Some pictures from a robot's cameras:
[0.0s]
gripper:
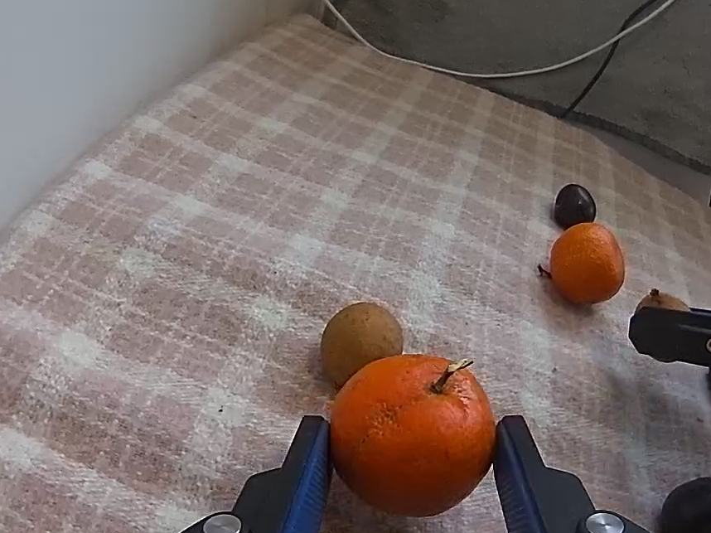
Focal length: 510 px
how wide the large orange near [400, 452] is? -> 1.5 inches
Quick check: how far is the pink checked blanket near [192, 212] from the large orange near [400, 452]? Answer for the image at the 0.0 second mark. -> 5.2 inches
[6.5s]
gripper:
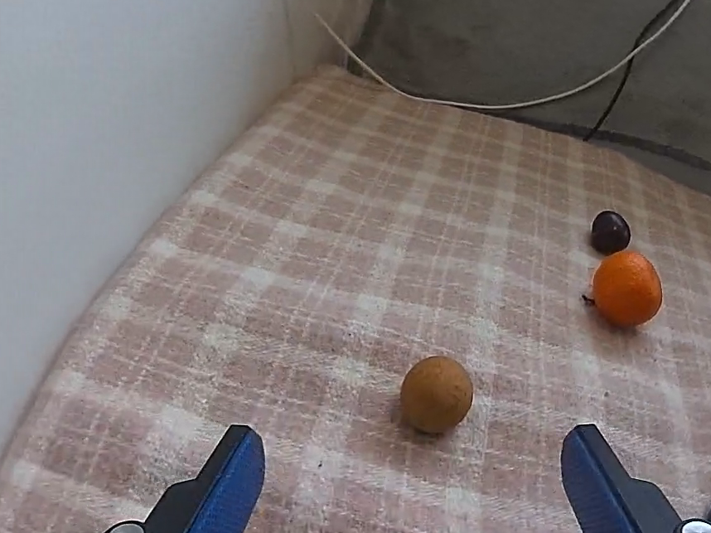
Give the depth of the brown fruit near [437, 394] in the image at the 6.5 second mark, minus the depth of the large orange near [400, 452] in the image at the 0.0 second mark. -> 2.5 inches
